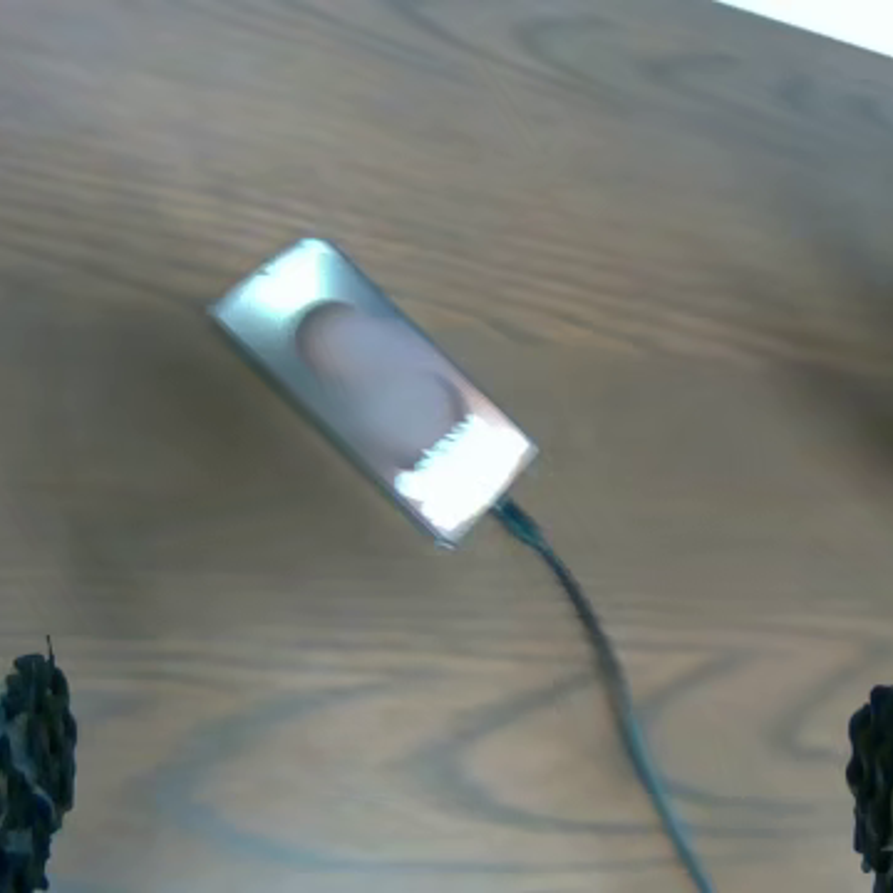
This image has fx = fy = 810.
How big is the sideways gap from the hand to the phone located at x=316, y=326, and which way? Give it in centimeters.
left: 8.1
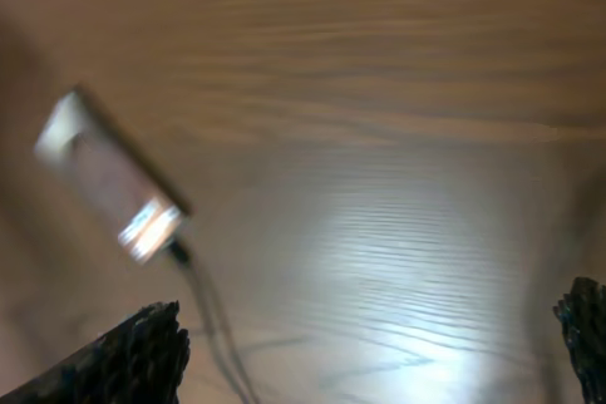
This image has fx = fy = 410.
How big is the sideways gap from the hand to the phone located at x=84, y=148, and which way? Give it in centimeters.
left: 25.3
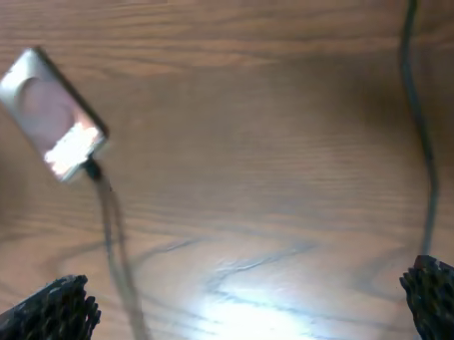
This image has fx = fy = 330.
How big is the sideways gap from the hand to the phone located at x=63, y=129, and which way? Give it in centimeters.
left: 19.7
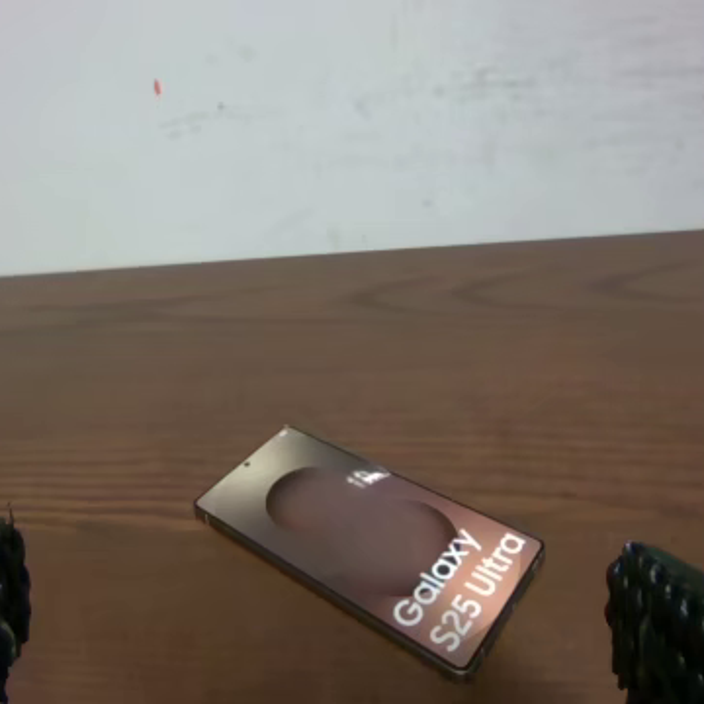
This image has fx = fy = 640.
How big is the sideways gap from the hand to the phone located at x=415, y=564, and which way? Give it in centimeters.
right: 3.8
